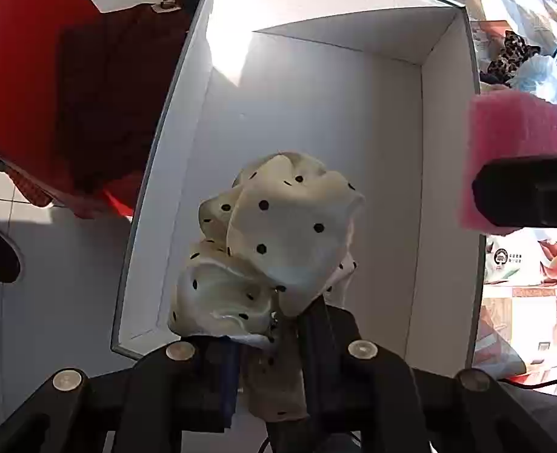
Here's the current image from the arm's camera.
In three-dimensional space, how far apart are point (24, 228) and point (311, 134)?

About 851 mm apart.

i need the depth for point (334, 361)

Around 80 mm.

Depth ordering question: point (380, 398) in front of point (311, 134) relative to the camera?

Yep.

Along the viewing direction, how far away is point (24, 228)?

About 805 mm from the camera.

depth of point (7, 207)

Point (7, 207) sits about 807 mm away.

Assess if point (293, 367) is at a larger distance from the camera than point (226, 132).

Nope.

